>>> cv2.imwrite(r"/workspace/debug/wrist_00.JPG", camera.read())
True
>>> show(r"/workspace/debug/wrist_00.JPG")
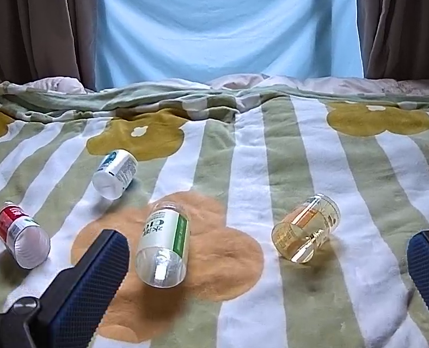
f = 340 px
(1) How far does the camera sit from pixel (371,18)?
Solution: I'd say 102.3 cm.
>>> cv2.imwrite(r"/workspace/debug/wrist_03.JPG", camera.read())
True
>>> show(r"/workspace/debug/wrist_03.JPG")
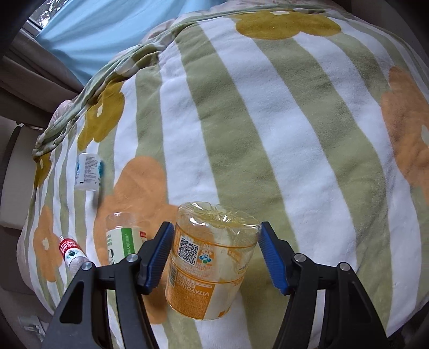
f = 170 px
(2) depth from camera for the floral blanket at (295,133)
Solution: It's 18.1 cm away.
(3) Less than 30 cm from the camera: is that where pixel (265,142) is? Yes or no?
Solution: yes
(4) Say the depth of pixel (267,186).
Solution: Around 18.2 cm.
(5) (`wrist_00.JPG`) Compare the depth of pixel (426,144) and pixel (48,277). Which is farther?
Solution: Pixel (426,144), I'd say.
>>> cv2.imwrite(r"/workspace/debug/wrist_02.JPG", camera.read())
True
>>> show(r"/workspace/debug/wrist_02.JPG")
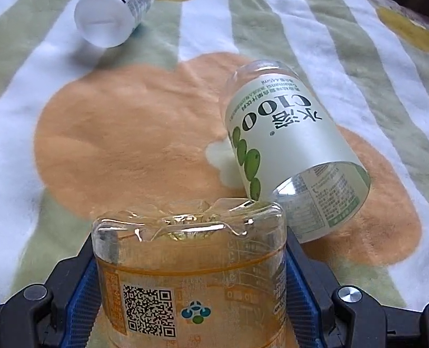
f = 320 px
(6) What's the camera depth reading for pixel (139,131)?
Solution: The camera is 21.7 cm from pixel (139,131).
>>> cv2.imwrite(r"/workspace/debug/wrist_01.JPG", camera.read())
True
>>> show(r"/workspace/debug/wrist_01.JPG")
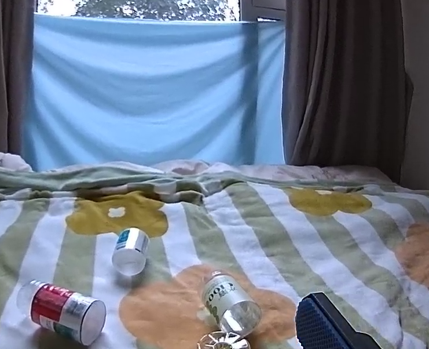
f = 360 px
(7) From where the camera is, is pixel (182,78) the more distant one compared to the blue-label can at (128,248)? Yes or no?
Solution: yes
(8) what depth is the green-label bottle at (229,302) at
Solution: Roughly 47.1 cm.
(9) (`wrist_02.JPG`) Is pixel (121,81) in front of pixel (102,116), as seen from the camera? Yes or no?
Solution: no
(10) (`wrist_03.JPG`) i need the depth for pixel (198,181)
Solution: I'd estimate 21.3 cm.
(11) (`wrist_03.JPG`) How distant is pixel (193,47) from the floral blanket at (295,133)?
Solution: Somewhere around 28.8 cm.
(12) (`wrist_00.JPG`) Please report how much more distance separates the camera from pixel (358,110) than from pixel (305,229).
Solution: by 29.3 cm
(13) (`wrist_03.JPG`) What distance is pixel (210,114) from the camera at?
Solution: Pixel (210,114) sits about 23.1 cm away.
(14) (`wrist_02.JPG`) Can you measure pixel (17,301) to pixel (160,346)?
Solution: approx 4.0 cm
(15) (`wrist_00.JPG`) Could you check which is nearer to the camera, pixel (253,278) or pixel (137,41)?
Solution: Going with pixel (253,278).
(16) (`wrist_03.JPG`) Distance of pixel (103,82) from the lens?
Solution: Pixel (103,82) sits about 38.1 cm away.
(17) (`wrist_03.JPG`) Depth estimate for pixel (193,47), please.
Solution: The depth is 26.6 cm.
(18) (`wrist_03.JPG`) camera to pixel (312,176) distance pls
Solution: Around 16.3 cm.
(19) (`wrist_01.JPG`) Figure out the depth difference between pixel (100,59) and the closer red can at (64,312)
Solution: Close to 90.3 cm.
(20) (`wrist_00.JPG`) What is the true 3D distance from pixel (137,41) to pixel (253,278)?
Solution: About 118.9 cm, straight-line.
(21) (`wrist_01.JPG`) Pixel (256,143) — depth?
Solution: 160.4 cm, roughly.
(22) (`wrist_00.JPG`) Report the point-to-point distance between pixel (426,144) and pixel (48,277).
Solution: Estimated: 66.0 cm.
